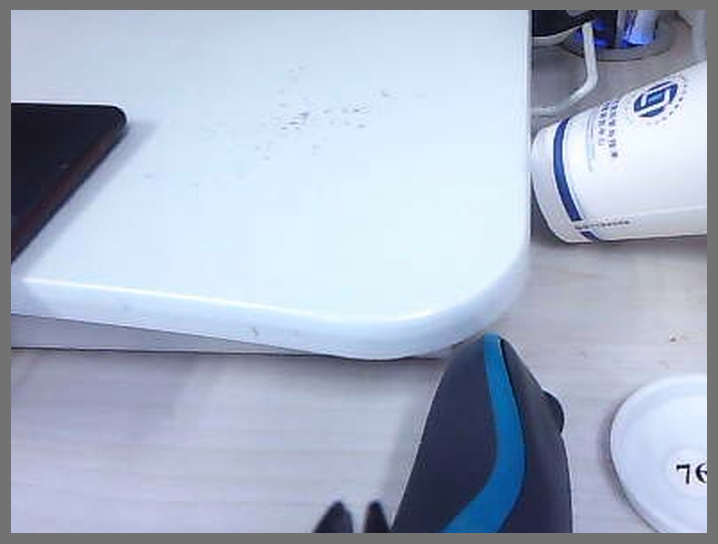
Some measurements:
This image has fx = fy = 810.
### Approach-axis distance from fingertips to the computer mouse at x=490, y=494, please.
7.5 centimetres

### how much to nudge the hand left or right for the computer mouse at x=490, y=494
right 2.1 centimetres

